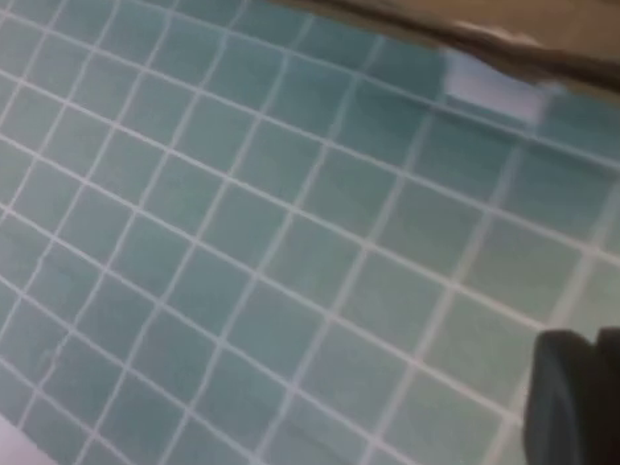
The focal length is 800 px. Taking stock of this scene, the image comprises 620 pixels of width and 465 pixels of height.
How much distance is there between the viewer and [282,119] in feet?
1.474

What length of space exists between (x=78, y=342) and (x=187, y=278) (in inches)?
3.10

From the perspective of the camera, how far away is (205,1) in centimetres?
50.1

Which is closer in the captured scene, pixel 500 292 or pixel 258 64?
pixel 500 292

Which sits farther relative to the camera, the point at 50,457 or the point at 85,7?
the point at 85,7

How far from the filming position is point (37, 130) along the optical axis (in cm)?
53.0

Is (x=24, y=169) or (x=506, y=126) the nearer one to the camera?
(x=506, y=126)

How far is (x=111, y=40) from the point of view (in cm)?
52.6

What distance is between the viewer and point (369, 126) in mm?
424

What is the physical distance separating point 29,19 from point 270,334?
1.032 ft

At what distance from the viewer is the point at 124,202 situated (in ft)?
1.571

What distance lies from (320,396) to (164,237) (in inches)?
5.41

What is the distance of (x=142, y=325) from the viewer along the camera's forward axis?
1.463 feet

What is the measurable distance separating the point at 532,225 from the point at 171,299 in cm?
19.7

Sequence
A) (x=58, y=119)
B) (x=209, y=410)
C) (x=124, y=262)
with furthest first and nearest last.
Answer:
1. (x=58, y=119)
2. (x=124, y=262)
3. (x=209, y=410)

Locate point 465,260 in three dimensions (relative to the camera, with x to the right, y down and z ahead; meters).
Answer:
(0.073, 0.013, 0.380)

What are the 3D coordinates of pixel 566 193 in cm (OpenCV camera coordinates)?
(11.7, -1.8, 37.0)

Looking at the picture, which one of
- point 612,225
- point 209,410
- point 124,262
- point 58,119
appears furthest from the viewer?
point 58,119

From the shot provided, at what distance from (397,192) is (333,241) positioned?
1.61 inches

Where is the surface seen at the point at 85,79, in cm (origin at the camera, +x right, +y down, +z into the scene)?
(-14.8, -10.1, 52.5)

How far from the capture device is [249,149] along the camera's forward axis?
17.82 inches

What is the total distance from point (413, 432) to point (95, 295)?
0.208 m

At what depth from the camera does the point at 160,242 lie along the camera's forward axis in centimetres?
45.9
